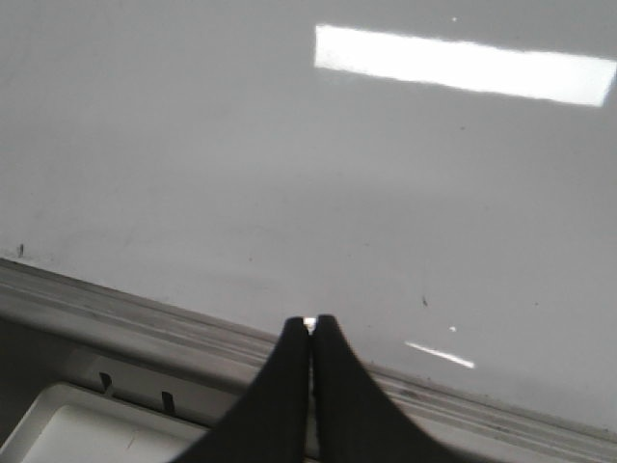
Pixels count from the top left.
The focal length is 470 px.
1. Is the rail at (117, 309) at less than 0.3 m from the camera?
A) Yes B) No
A
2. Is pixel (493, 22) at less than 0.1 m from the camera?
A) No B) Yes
A
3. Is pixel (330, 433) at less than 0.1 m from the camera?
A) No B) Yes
B
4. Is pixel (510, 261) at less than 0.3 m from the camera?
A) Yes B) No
A
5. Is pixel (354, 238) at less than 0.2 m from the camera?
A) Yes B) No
A
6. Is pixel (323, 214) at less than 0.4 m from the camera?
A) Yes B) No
A
